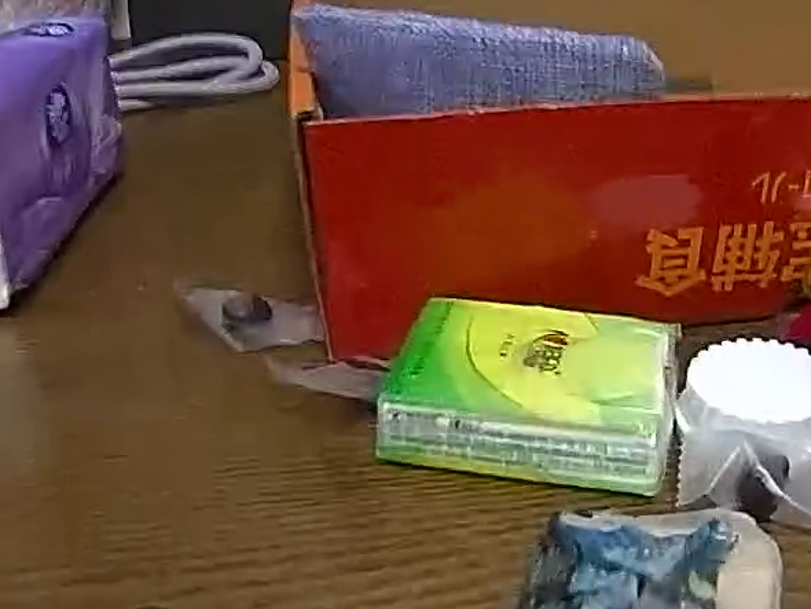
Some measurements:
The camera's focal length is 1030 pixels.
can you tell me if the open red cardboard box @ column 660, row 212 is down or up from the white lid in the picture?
Up.
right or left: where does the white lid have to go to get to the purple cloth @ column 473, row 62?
Left.
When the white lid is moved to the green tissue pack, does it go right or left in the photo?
Left.
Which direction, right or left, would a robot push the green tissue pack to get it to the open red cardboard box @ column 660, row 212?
Right.
